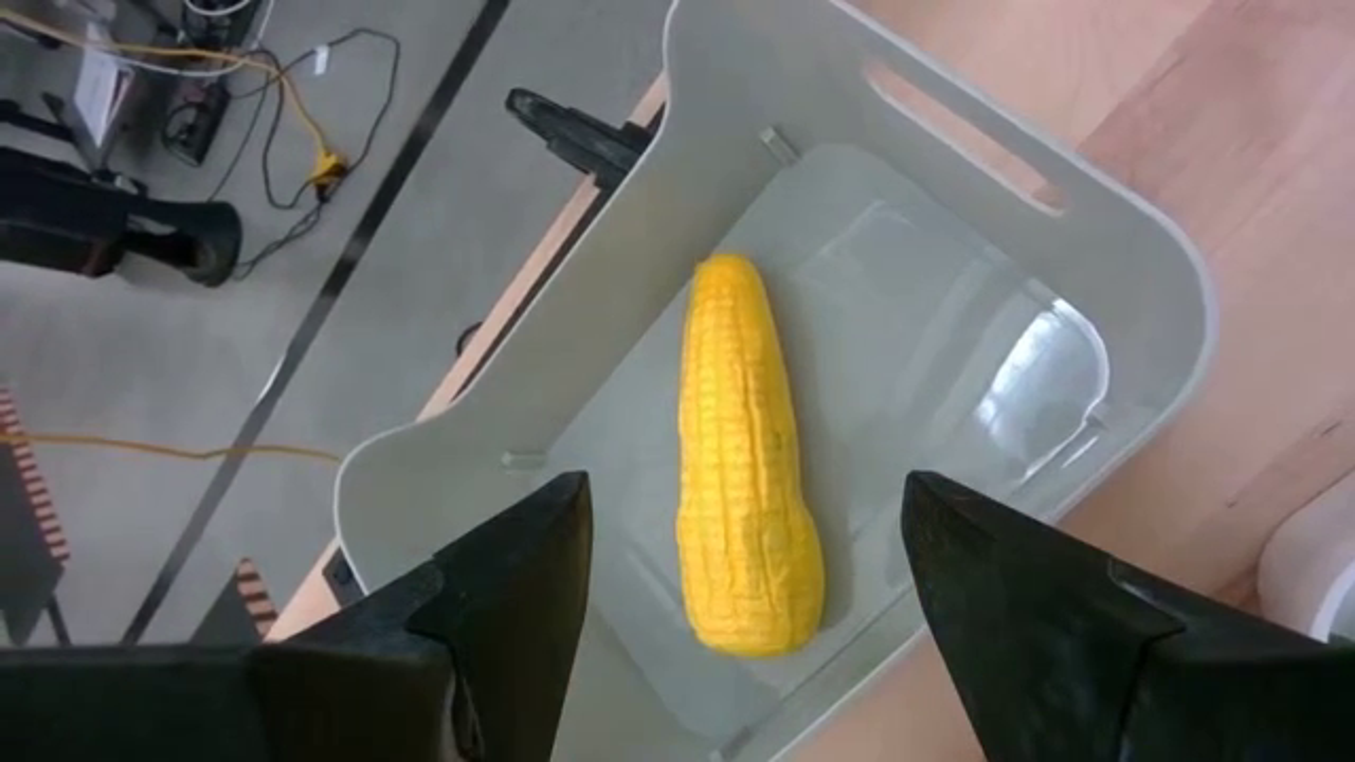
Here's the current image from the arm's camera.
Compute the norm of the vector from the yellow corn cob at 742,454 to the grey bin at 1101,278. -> Approx. 3.9 in.
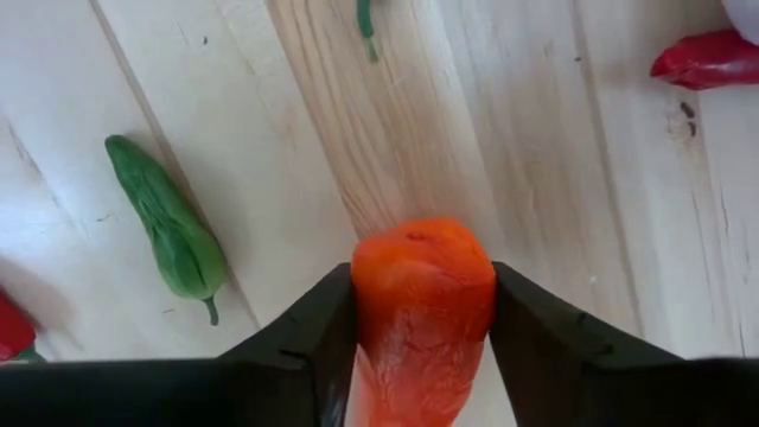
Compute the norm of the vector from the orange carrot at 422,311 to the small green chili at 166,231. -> Approx. 3.2 in.
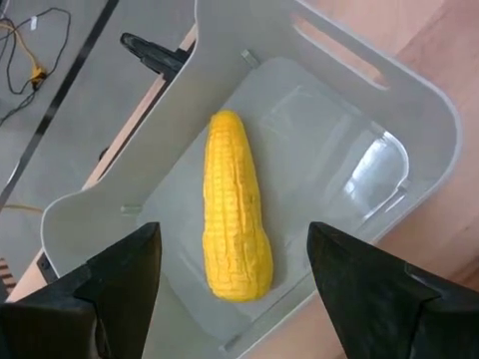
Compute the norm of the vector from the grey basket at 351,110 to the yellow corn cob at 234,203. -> Approx. 3.6 in.
